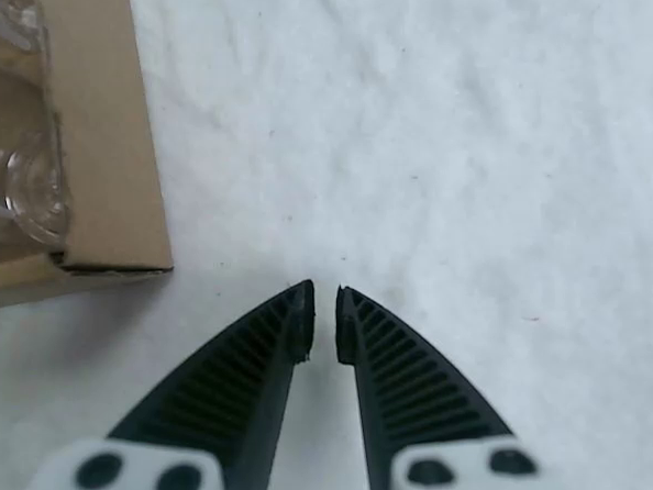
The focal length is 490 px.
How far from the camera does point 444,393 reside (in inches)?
3.84

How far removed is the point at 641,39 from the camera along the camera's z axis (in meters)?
0.173

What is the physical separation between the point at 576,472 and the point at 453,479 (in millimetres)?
111

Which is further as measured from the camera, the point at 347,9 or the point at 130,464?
the point at 347,9

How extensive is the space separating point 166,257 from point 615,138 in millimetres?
159

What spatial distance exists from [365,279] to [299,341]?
5.2 cm

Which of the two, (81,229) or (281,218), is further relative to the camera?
(281,218)

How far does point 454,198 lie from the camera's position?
173mm

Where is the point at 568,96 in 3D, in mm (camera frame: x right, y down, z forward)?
(86, -53, 174)

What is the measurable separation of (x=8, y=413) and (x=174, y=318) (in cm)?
6.6

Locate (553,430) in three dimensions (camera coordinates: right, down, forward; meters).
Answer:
(0.076, 0.062, 0.163)

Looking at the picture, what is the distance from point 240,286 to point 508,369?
0.315 feet

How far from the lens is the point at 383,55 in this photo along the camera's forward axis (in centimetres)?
17.9

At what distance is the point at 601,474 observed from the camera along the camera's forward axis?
0.161 meters

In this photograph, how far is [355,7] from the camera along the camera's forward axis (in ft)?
0.587

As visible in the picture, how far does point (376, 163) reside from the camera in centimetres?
17.5

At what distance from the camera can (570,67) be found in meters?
0.175

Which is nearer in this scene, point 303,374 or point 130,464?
point 130,464

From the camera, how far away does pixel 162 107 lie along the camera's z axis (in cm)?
18.5

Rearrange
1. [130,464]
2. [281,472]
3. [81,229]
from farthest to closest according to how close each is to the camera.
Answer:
[281,472] → [81,229] → [130,464]

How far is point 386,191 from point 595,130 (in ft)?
0.251

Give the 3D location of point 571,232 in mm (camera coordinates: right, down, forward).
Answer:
(85, -4, 169)

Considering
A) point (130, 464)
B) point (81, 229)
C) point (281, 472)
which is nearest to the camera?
point (130, 464)
